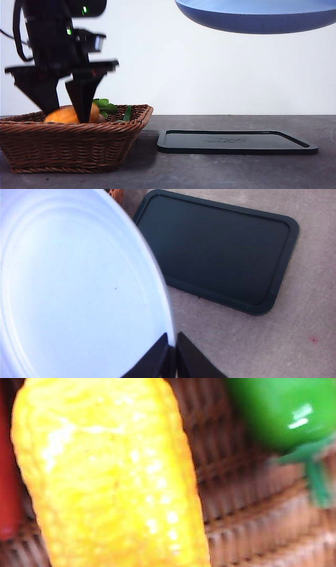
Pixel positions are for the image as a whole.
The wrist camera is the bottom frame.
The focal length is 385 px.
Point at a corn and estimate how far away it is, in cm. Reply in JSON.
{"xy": [122, 538], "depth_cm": 8.9}
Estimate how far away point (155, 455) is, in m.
0.089
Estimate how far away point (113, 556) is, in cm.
8.9
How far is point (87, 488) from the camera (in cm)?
8.7
